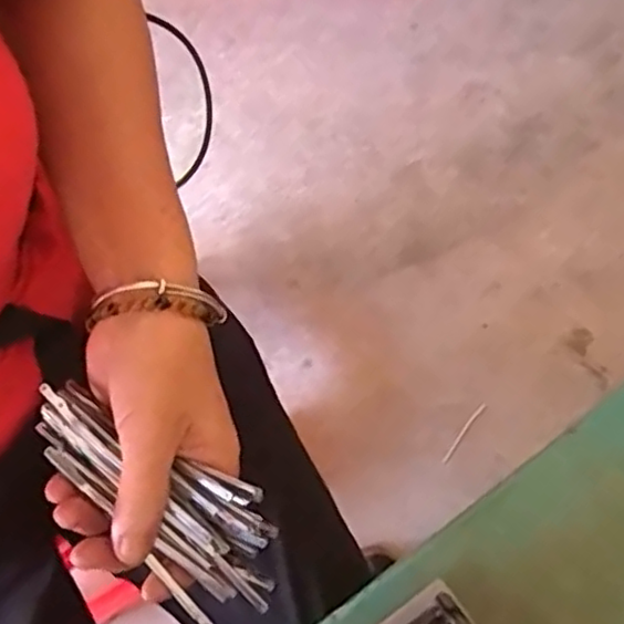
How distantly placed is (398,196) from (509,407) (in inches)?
14.46

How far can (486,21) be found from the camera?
3.783ft

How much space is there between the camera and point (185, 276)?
335 millimetres

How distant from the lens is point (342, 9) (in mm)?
1223

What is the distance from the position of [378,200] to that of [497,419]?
1.267 feet

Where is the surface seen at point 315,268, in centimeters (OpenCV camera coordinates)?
(0.6, -6.8, 111.0)

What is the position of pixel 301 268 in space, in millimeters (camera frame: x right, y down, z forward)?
(-16, -68, 1110)

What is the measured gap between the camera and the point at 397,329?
106.6cm

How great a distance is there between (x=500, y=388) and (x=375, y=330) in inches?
7.83

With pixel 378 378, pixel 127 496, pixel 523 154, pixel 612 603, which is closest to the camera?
pixel 127 496

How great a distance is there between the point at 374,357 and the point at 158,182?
2.387ft

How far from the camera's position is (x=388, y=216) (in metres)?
1.132

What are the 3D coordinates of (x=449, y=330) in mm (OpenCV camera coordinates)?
(205, 27, 1063)

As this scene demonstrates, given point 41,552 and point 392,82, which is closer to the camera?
point 41,552

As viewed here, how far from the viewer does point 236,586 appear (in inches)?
12.76

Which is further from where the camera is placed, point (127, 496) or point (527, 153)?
point (527, 153)

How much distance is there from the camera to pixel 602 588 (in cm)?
40.3

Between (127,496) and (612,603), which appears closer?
(127,496)

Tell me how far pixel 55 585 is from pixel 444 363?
2.194 ft

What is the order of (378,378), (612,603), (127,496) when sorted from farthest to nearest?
(378,378)
(612,603)
(127,496)

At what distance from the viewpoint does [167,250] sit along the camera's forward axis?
1.104ft

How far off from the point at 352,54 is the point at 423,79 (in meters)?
0.134

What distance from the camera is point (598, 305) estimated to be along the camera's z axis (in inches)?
43.85
